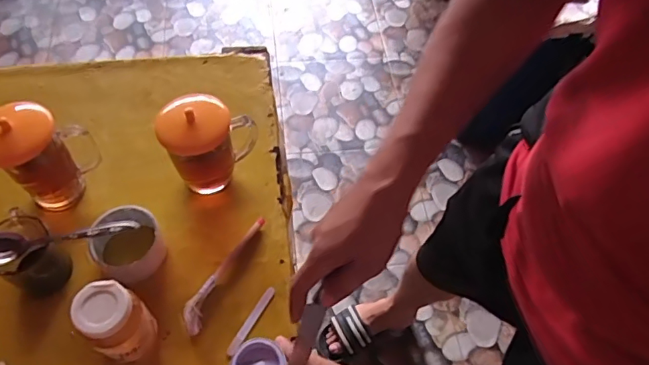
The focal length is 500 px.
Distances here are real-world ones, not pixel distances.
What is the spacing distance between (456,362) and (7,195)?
1069 mm

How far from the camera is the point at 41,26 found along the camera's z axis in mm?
1776

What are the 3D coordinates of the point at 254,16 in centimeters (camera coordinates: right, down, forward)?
(-26.4, -62.3, 186.7)

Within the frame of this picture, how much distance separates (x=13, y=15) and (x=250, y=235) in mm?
1704

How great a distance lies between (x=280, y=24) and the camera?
1.86 meters

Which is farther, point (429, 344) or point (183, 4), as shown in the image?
point (183, 4)

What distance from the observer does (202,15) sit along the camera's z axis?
1.88 meters

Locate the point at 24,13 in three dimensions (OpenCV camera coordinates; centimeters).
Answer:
(-109.7, -61.8, 180.1)

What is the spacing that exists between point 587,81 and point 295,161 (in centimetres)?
121.2

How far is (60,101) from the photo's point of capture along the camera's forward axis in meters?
0.73

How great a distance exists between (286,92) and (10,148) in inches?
47.81

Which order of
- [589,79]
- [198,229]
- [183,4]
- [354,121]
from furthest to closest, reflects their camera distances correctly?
[183,4] > [354,121] > [198,229] > [589,79]

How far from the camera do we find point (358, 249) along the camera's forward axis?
1.384 feet

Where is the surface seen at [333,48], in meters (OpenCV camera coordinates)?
(0.031, -0.492, 1.831)

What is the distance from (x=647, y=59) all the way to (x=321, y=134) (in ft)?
4.38

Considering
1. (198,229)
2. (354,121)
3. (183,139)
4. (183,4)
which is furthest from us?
(183,4)

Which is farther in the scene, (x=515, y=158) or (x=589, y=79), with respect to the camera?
(x=515, y=158)

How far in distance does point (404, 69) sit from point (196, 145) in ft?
4.28

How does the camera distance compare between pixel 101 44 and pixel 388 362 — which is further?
pixel 101 44

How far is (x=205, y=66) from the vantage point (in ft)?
2.54

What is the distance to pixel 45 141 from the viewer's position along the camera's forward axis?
560 mm

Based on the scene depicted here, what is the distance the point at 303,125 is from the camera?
1623mm

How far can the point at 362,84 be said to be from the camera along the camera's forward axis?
1.73 metres
